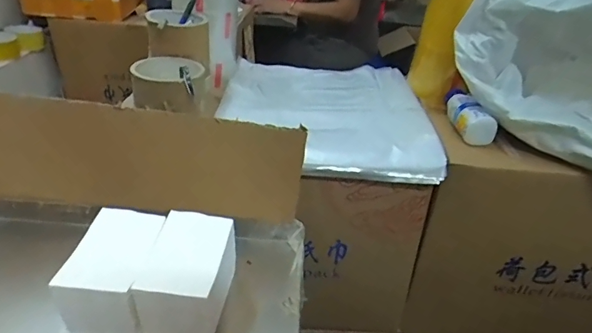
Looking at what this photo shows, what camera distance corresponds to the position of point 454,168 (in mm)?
607

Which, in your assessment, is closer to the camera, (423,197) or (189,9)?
(423,197)

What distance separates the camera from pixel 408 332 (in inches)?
31.54

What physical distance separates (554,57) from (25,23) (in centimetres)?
123.7

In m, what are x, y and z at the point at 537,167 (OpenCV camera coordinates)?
(0.336, 0.001, 0.598)

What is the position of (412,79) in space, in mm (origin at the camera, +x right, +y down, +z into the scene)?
(223, -166, 822)

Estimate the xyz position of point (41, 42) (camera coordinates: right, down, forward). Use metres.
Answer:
(-0.664, -0.325, 1.134)

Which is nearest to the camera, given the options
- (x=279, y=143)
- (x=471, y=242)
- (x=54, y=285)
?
(x=54, y=285)

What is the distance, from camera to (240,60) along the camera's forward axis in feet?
2.772

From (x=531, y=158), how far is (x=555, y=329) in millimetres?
355

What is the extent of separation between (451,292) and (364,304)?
152 millimetres

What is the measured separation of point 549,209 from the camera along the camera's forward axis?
62.3 centimetres

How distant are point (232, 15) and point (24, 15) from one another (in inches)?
27.97

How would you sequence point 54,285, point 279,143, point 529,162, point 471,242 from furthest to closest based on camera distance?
point 471,242 > point 529,162 > point 279,143 > point 54,285

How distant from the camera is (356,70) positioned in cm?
86.4

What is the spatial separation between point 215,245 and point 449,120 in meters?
0.462

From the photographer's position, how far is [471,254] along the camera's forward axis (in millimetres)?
691

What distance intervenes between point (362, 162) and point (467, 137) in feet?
0.573

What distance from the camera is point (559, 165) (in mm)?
597

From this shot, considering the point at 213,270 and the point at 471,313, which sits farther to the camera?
the point at 471,313

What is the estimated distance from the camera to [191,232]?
43.2 cm

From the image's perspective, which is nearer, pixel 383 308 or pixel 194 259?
pixel 194 259

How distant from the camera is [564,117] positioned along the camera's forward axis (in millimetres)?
609
